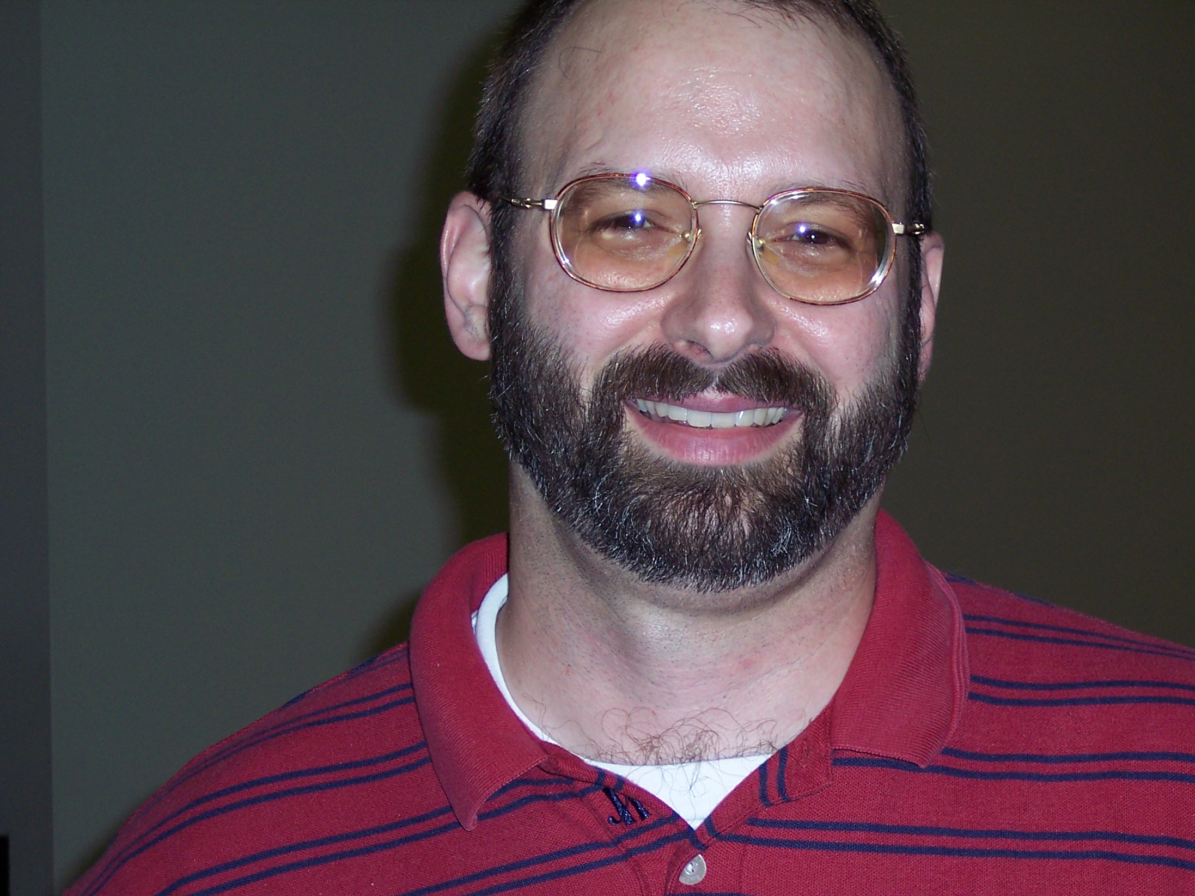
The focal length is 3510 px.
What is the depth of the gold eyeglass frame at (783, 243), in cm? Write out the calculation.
Edge pixels: (502, 199), (926, 228)
Actual span ≈ 16.2 cm
Span in the image = √((926 − 502)² + (228 − 199)²) = 425 px
Depth = focal length × actual span / span in the image = 3510 × 16.2 / 425 = 133.8 cm
